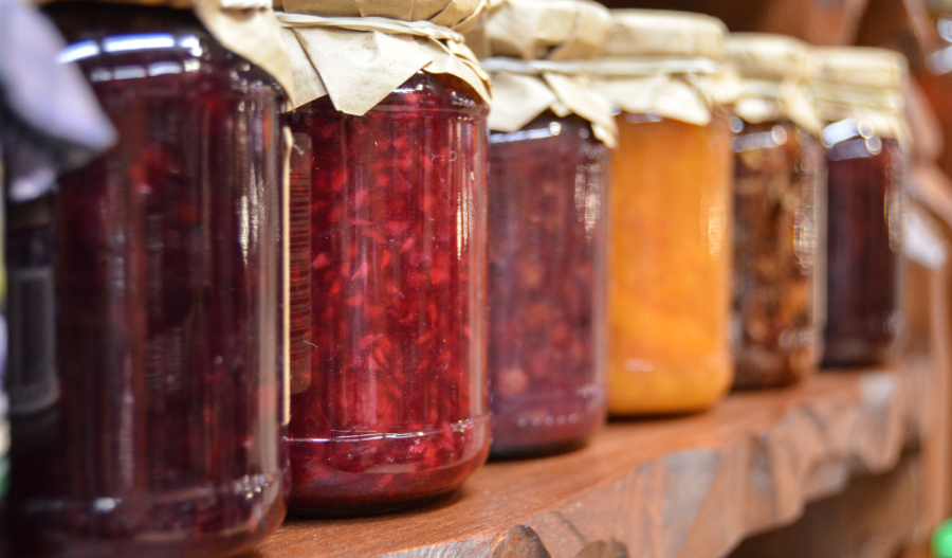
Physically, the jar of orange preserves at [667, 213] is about 5.7 inches in length.
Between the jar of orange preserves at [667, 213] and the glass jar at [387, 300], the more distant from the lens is the jar of orange preserves.
